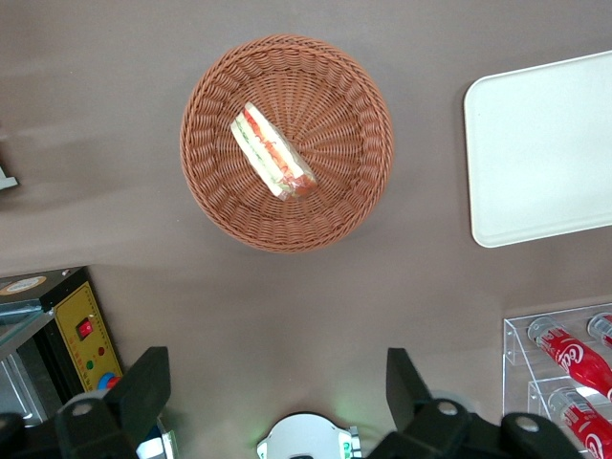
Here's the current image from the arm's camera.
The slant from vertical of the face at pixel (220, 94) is 30°.
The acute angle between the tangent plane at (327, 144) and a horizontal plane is 4°.
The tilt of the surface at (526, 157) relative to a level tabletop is 1°.
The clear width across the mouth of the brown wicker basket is 0.27 m.
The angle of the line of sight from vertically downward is 17°.
